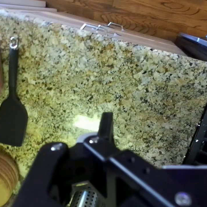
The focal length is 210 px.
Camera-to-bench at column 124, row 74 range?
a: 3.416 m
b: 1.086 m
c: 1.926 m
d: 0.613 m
d
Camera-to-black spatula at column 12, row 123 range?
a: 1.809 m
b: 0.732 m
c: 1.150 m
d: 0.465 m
b
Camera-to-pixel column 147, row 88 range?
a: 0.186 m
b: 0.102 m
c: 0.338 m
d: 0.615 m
d
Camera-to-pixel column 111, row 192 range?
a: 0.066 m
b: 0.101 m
b
